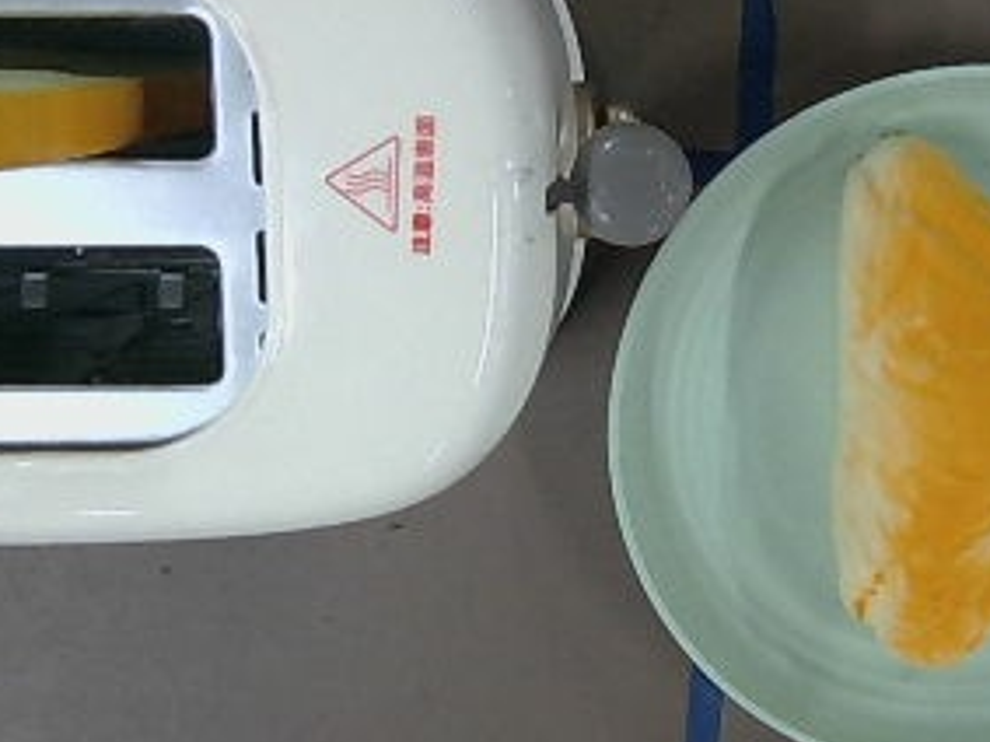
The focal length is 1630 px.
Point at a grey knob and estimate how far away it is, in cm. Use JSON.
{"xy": [638, 173], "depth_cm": 31.3}
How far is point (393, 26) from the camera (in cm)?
28.9
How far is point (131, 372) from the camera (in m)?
0.31
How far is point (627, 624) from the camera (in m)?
0.47
